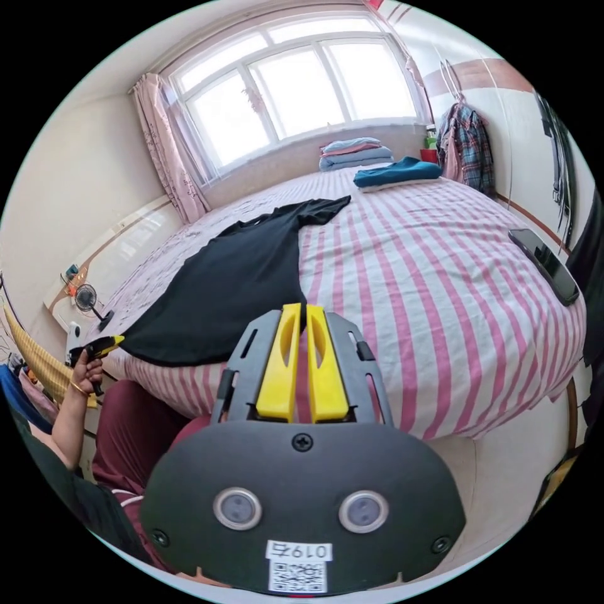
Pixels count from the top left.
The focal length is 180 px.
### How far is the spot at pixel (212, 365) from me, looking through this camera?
It's roughly 259 millimeters from the lens.

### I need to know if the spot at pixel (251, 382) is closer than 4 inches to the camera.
yes

